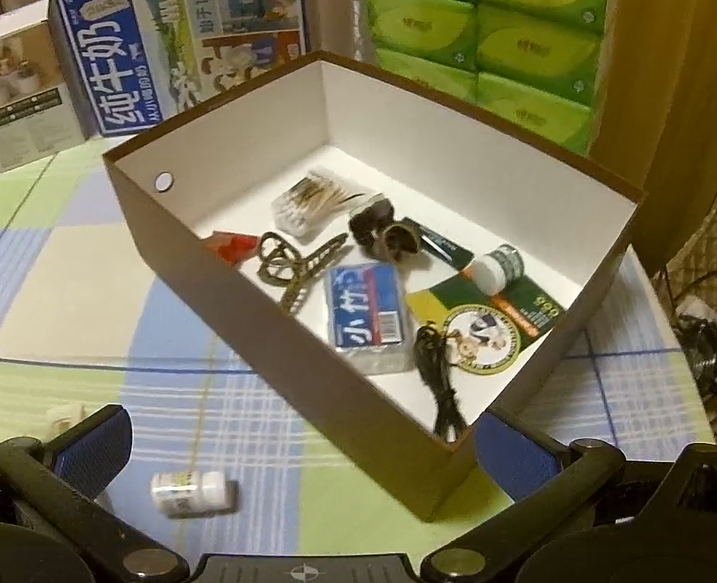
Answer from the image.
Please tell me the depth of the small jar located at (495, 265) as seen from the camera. approx. 40.8 centimetres
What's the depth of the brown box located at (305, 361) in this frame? approx. 28.5 centimetres
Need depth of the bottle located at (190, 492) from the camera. approx. 29.6 centimetres
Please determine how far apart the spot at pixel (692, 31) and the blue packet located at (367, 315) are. approx. 70.6 centimetres
